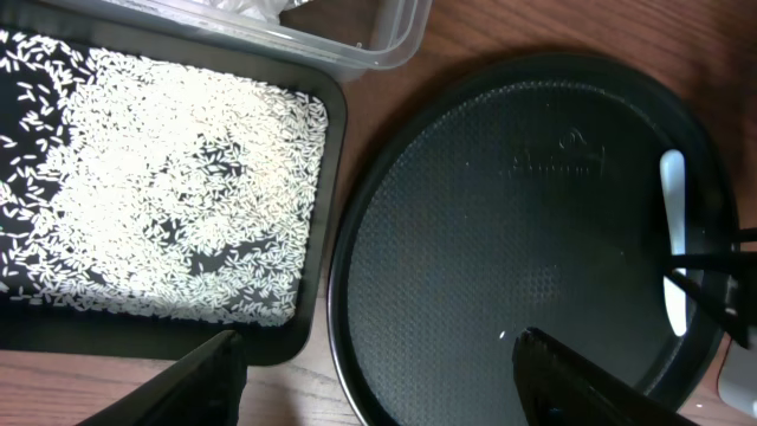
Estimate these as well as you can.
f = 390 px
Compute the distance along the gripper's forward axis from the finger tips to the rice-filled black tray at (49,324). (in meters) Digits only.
0.112
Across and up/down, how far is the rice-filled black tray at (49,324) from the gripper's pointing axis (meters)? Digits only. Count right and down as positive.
(-0.209, 0.096)
